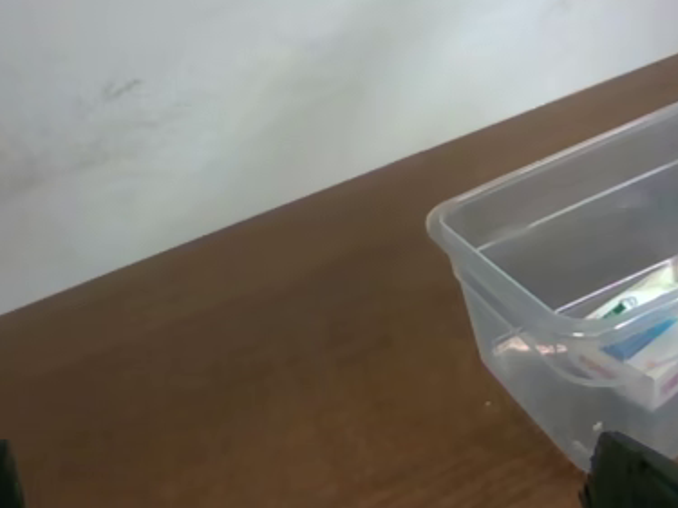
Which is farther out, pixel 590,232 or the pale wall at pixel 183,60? The pale wall at pixel 183,60
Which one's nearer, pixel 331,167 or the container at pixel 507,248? The container at pixel 507,248
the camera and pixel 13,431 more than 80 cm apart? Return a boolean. False
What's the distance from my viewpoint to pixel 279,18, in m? 0.555 m
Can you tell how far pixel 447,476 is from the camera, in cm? 29.2 cm
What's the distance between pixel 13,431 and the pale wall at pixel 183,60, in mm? 352 mm
